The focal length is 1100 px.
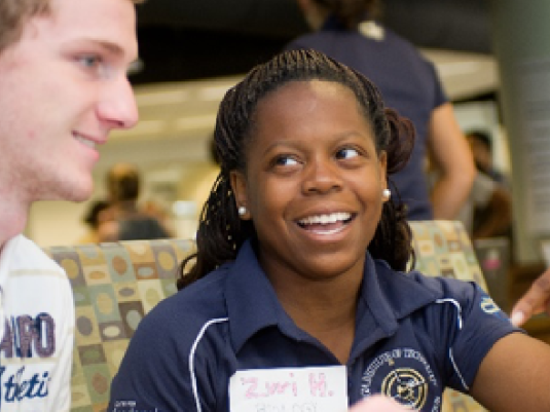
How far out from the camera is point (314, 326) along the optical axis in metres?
1.51

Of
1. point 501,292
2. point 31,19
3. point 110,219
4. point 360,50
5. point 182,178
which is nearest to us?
point 31,19

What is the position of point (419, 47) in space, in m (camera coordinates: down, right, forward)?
(-1.41, 1.29, 9.88)

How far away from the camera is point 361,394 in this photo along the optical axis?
1442 millimetres

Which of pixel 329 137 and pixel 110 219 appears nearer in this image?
pixel 329 137

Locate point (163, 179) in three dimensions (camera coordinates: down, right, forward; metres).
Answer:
(-0.44, -1.83, 18.10)

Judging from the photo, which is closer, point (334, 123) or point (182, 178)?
point (334, 123)

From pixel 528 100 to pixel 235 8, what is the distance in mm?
3285

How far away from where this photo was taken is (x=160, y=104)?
14.1 m

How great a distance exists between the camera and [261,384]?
138cm

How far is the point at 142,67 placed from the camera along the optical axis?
36.8ft

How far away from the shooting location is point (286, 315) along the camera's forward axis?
146 cm

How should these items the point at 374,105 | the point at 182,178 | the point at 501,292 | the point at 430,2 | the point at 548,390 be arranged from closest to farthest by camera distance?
the point at 548,390
the point at 374,105
the point at 501,292
the point at 430,2
the point at 182,178

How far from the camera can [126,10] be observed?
3.50 ft

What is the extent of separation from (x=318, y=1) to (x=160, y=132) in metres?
14.5

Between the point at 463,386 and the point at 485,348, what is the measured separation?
8 centimetres

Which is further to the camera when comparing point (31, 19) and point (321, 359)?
point (321, 359)

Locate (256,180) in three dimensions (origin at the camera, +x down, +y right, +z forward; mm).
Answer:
(-36, -26, 1524)

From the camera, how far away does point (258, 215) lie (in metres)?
1.53

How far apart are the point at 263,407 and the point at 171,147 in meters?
16.5

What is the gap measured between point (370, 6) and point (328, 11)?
0.31 ft

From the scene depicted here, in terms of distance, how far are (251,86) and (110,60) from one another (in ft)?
1.85

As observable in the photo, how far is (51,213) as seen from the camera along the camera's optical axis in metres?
17.1
